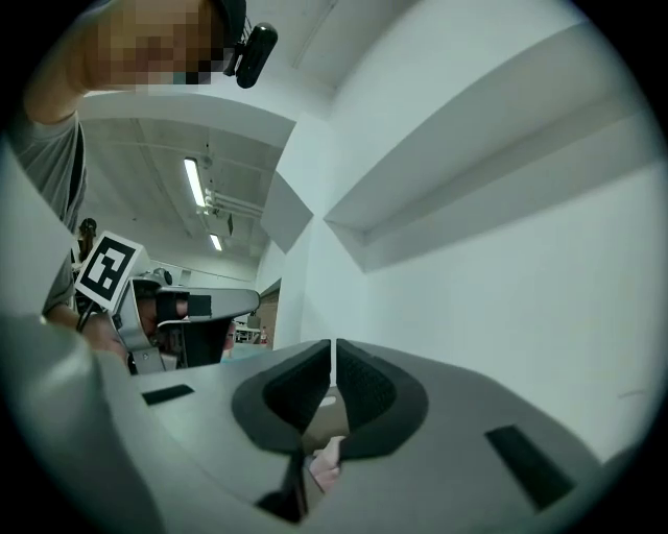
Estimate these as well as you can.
Pick the nearer of the spot at (376,365) and the spot at (385,326).
Answer: spot at (376,365)
Pick the nearer of the spot at (279,312) and the spot at (224,259).
Answer: spot at (279,312)
Pick the nearer of the spot at (286,353) and the spot at (426,311).
Answer: spot at (286,353)
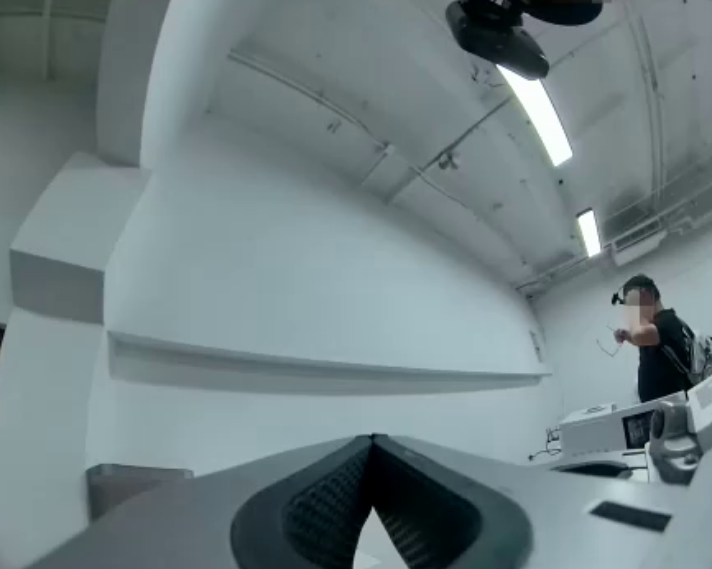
Pick the nearer of the spot at (155,259) and the spot at (296,408).
Answer: spot at (155,259)
Pick the nearer of the spot at (201,216) and the spot at (461,462).
Answer: spot at (461,462)
Pick the nearer of the spot at (411,416) and the spot at (392,252).
Answer: spot at (411,416)
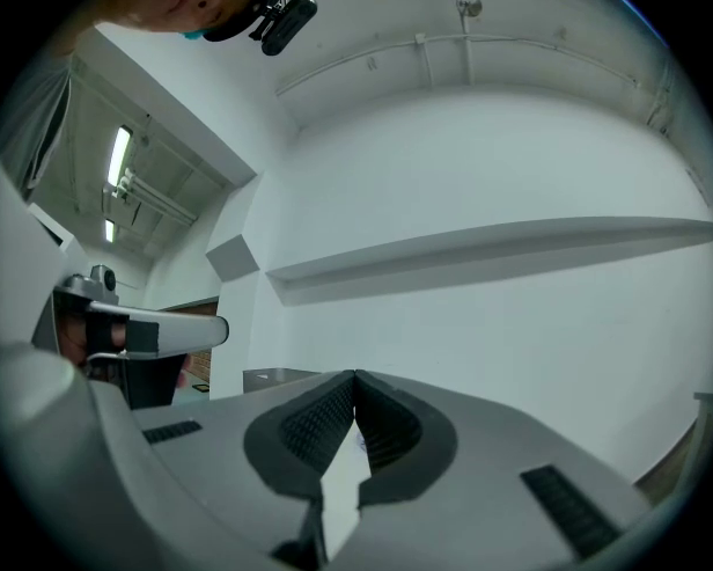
Pick the nearer of the spot at (380,307) and the spot at (276,276).
Answer: spot at (380,307)
Pick the nearer of the spot at (214,360) and the spot at (460,298).
Answer: spot at (460,298)
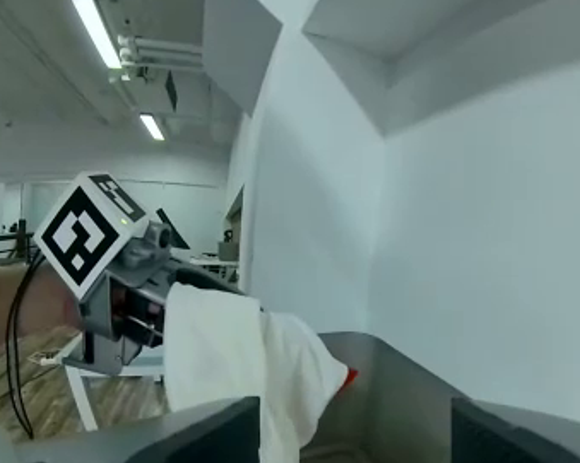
Pick the nearer of the spot at (560,96) and the spot at (574,364).
Answer: spot at (574,364)
Pick the nearer of the spot at (469,405) and the spot at (457,224).
Answer: spot at (469,405)
